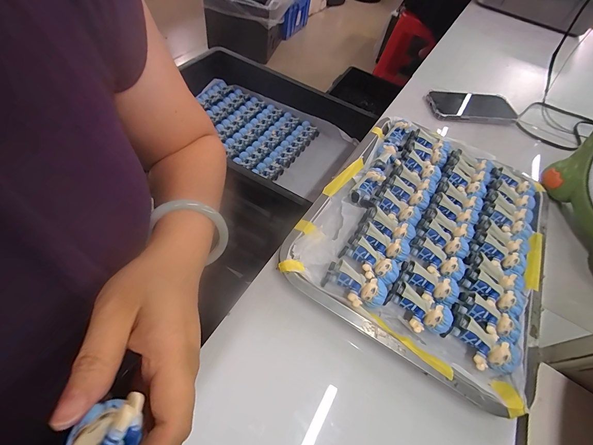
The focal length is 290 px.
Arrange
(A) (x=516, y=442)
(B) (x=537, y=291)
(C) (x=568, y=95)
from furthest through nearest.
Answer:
(C) (x=568, y=95), (B) (x=537, y=291), (A) (x=516, y=442)

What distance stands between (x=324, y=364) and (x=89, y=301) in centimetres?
19.3

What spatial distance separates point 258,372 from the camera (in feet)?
0.838

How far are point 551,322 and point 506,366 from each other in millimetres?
110

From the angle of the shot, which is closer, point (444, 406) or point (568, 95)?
point (444, 406)

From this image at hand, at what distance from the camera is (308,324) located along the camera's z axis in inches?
10.94

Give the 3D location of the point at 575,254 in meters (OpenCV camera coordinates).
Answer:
(0.375, 0.042, 0.385)

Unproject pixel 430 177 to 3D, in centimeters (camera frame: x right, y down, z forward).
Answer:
(18.0, -6.1, 38.6)

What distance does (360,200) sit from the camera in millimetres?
368

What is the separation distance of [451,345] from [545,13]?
106.4cm

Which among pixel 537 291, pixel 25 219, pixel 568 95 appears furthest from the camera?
pixel 568 95

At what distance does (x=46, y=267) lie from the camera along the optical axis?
14.8cm

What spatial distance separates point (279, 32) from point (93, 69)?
2399 mm

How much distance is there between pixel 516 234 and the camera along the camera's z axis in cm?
34.5

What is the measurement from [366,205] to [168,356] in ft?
0.920

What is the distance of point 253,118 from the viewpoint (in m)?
0.882

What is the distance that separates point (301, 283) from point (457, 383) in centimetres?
15.7

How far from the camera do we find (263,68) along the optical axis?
880 millimetres

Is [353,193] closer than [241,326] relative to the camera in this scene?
No

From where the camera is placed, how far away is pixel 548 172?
1.364 ft

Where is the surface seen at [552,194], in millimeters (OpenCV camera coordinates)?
(370, -40, 413)

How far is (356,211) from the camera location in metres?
0.359

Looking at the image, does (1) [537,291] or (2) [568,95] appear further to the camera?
(2) [568,95]
